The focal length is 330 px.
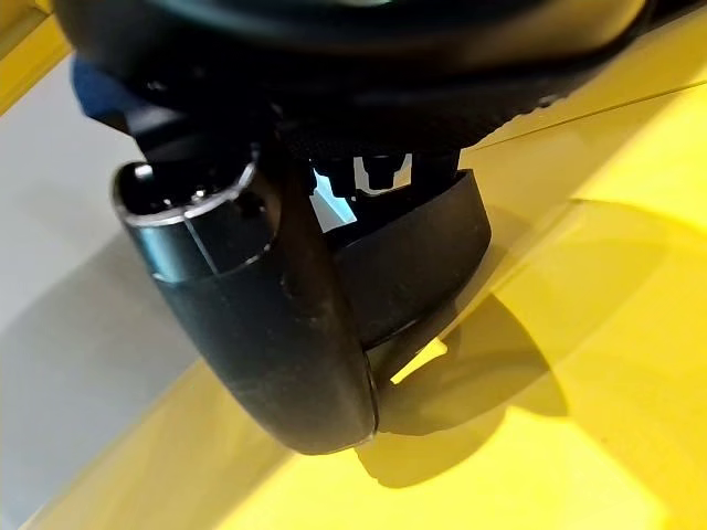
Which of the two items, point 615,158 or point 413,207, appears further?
point 615,158

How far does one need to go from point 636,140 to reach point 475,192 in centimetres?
8.0

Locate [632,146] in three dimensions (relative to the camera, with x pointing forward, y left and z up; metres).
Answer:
(0.129, -0.109, 0.049)

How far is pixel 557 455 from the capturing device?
0.250ft

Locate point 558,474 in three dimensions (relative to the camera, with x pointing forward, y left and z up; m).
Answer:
(0.074, -0.046, -0.045)

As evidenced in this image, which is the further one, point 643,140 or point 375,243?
point 643,140

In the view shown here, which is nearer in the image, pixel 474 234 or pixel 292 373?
pixel 292 373

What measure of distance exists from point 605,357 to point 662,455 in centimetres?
2.4

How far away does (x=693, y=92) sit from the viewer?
129 mm

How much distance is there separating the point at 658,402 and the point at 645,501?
20 mm

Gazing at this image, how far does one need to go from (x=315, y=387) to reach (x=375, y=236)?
0.04 m

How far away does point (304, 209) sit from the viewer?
0.06 meters

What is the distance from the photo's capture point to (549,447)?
7.8cm

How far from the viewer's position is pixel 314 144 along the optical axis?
0.198 ft

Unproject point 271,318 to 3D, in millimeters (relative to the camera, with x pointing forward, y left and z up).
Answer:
(61, 15, -8)

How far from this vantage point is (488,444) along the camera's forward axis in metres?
0.09

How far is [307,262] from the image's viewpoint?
61 mm

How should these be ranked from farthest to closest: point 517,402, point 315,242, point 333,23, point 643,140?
point 643,140, point 517,402, point 315,242, point 333,23

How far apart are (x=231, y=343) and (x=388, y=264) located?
0.145 feet

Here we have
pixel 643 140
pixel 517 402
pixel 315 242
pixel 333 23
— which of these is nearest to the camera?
pixel 333 23

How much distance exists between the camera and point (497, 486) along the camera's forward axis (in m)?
0.08

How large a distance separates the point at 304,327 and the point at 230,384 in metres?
0.02

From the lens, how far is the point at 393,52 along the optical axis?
0.04 m
